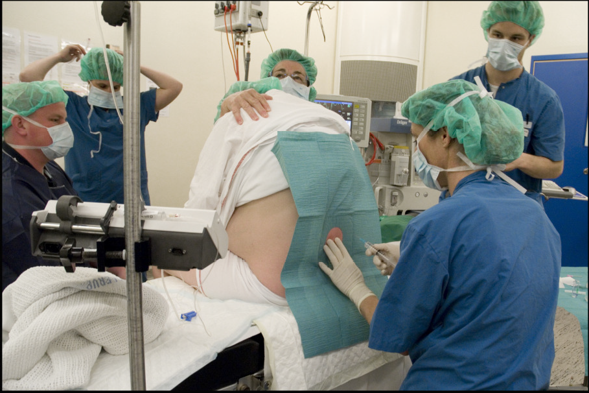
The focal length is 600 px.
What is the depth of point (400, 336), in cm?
122.5
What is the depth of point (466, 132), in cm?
126.1
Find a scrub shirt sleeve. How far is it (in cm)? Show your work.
Pixel: (409, 296)
Edge pixels: (391, 351), (426, 238)
Size in the image = √((426 − 391)² + (351 − 238)²) = 118 px
Physical size ≈ 23.7 cm
Depth = focal length × physical size / size in the image = 600 × 23.7 / 118 = 120.5 cm
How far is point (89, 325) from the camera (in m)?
1.165
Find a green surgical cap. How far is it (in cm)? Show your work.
Pixel: (470, 120)
Edge pixels: (413, 95), (523, 145)
Size in the image = √((523 − 413)² + (145 − 95)²) = 121 px
Physical size ≈ 25.9 cm
Depth = focal length × physical size / size in the image = 600 × 25.9 / 121 = 128.4 cm
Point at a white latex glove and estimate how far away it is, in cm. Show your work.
Pixel: (345, 272)
Edge pixels: (327, 240), (361, 301)
Size in the image = √((361 − 327)² + (301 − 240)²) = 70 px
Physical size ≈ 17.5 cm
Depth = focal length × physical size / size in the image = 600 × 17.5 / 70 = 150.0 cm
